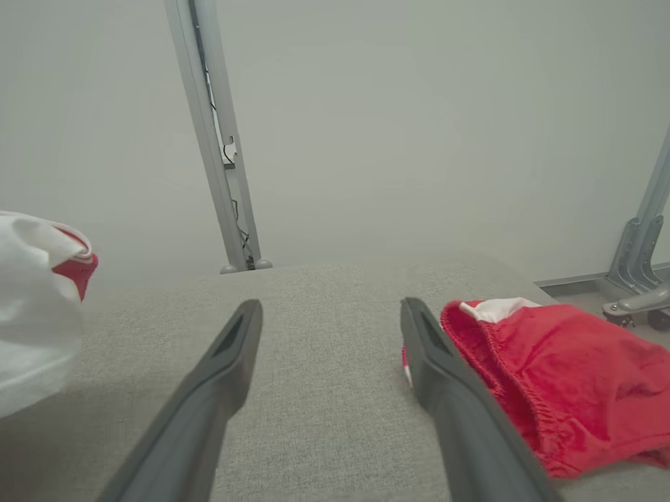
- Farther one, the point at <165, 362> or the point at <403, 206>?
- The point at <403, 206>.
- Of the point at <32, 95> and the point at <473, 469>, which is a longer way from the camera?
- The point at <32, 95>.
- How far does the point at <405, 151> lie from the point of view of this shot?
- 73.5 cm.
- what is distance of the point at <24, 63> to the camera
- 55.9 cm.
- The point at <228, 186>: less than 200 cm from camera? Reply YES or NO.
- YES.
